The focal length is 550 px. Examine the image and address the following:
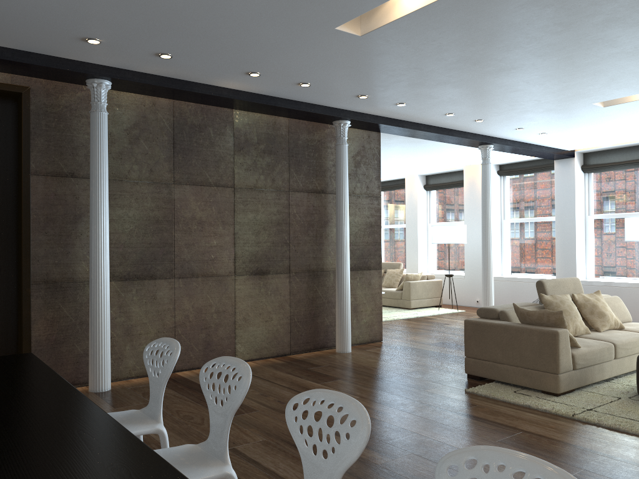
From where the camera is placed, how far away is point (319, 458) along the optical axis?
1.79 metres

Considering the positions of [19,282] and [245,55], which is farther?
[19,282]

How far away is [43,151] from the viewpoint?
16.8 feet

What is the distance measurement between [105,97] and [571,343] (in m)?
4.84

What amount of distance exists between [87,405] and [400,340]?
601 cm

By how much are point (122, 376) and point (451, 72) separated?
14.5ft

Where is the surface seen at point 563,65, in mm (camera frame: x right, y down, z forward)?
(2277, -1625, 5157)

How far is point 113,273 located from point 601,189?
851 centimetres

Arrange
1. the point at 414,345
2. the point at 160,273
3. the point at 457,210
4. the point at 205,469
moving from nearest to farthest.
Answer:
the point at 205,469 < the point at 160,273 < the point at 414,345 < the point at 457,210

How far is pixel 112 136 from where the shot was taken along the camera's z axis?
18.1 ft

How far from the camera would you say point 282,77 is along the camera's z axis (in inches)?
214

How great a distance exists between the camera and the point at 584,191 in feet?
33.4

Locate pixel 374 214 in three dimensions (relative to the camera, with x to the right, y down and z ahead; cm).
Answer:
(76, -35, 761)

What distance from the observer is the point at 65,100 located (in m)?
5.25

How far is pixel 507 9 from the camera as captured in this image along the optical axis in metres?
3.93

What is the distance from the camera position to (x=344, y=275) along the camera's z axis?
6.89 meters

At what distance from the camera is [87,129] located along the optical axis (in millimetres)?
5363

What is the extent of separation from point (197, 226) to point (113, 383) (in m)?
1.80

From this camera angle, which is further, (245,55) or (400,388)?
(400,388)

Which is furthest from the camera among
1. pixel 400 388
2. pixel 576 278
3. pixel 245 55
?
pixel 576 278

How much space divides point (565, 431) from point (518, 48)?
309 centimetres

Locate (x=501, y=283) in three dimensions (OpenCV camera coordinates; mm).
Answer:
(3688, 892, 11220)

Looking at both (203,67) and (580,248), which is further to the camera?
(580,248)
